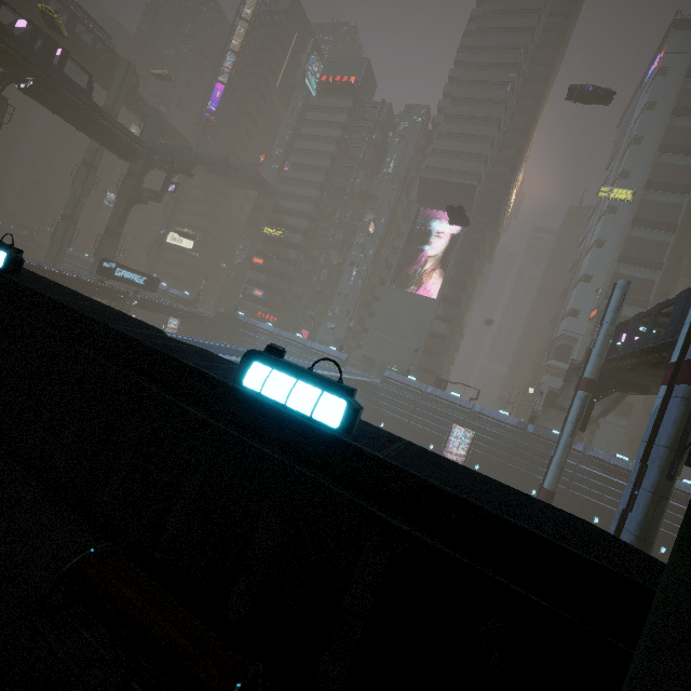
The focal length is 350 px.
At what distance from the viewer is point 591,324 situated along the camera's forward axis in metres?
53.1

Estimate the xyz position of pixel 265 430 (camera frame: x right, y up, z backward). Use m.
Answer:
(-0.76, -0.80, -3.28)

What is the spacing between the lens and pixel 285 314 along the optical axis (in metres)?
66.5

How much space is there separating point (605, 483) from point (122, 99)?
84130 millimetres

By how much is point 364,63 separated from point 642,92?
51.6 metres

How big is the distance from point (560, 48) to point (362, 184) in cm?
3864

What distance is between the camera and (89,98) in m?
37.9

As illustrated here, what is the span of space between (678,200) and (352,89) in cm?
5645

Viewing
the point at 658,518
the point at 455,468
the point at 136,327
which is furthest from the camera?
the point at 658,518

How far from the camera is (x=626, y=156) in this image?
56469 millimetres

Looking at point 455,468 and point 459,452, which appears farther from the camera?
point 459,452

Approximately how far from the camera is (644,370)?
22.1m

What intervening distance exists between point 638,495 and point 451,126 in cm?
5860

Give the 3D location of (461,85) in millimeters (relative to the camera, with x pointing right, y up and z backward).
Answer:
(18802, 42064, -55969)

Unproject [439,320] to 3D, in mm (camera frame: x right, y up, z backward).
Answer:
(15936, 4280, -58281)

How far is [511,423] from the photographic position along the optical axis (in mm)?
39969

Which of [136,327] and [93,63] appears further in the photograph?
[93,63]

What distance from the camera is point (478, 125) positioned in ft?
177

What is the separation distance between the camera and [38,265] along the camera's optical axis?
37.9 m

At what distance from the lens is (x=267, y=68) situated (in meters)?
76.1

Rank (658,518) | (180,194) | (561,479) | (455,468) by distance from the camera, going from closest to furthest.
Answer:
1. (455,468)
2. (658,518)
3. (561,479)
4. (180,194)

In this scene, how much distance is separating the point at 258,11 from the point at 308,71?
15.4 m

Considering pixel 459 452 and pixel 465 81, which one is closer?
pixel 459 452
